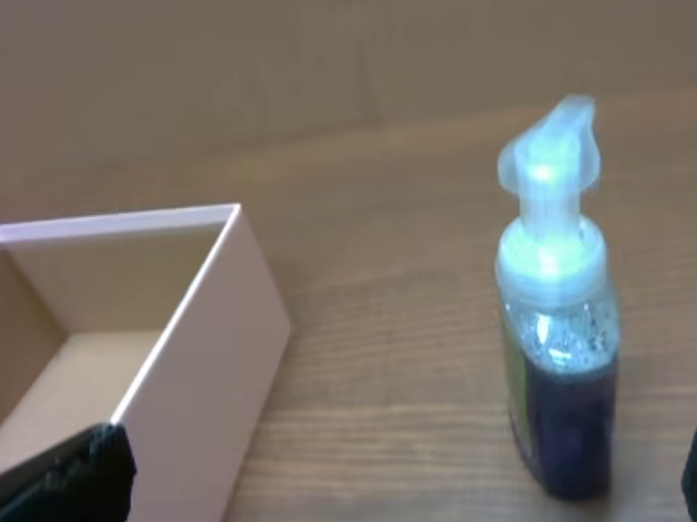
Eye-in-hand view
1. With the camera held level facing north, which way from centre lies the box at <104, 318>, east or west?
West.
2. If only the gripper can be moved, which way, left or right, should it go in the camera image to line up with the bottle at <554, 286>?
Right.
